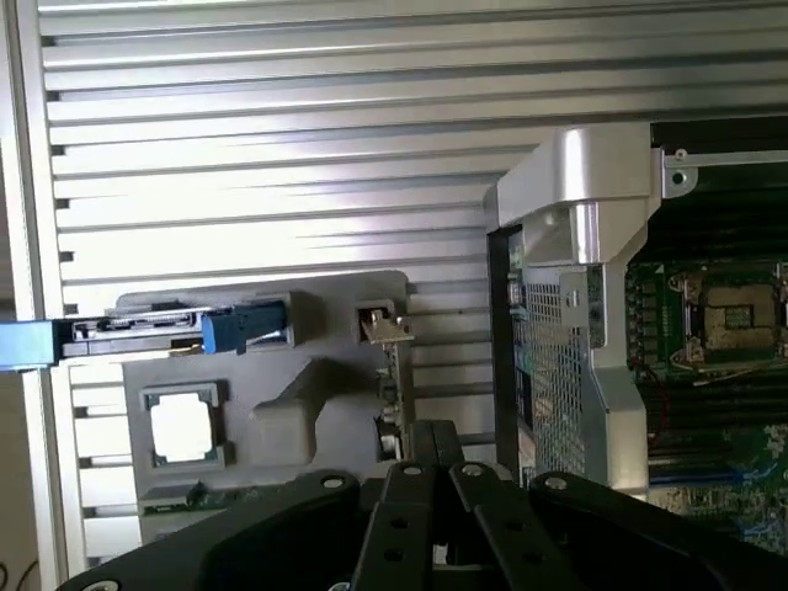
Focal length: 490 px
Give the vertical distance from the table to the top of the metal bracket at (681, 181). Its top is 16.2 centimetres up.
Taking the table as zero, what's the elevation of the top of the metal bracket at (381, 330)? Its top is 8.9 centimetres up.
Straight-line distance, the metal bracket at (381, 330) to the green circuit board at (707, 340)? That's roughly 24.6 centimetres.
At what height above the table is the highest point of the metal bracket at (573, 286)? Its top is 14.8 centimetres up.
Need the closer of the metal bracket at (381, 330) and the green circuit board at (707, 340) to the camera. The nearer one is the metal bracket.
